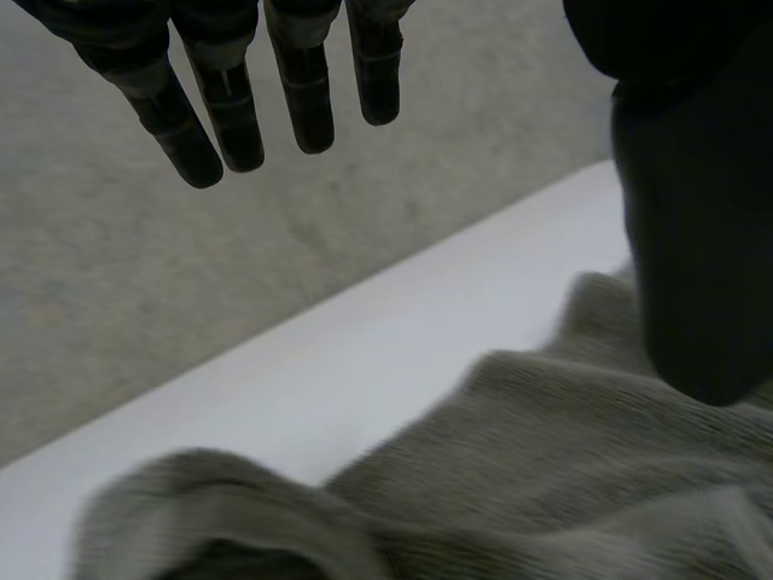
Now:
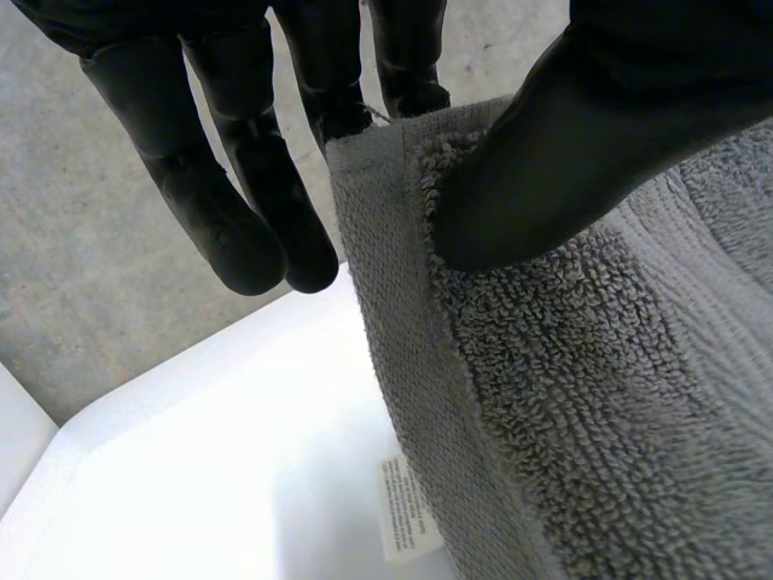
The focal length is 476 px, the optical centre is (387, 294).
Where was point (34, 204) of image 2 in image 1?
out of view
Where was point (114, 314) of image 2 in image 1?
out of view
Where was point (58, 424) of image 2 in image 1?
out of view
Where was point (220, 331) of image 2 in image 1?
[72, 432]
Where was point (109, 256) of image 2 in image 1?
out of view
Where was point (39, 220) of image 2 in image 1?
out of view
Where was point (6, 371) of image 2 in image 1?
out of view
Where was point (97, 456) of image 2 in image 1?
out of view
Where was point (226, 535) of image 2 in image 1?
out of view
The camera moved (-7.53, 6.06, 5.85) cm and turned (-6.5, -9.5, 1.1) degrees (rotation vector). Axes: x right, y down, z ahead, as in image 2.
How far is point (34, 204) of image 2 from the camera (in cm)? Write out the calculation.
Same point in image 1: out of view, so can't triangulate
Estimated depth ≈ 50.8 cm
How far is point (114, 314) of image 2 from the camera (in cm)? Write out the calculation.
Same point in image 1: out of view, so can't triangulate
Estimated depth ≈ 56.0 cm
